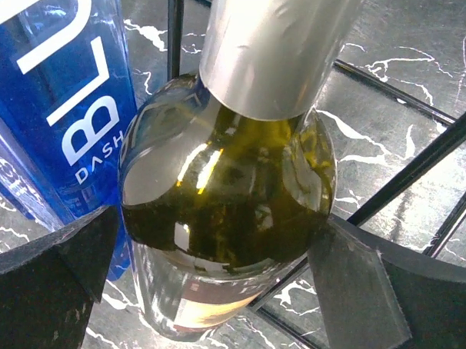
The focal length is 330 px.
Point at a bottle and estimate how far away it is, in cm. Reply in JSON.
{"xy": [228, 162], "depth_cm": 8.5}
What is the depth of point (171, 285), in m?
0.122
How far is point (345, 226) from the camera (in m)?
0.113
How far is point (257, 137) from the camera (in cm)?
8.0
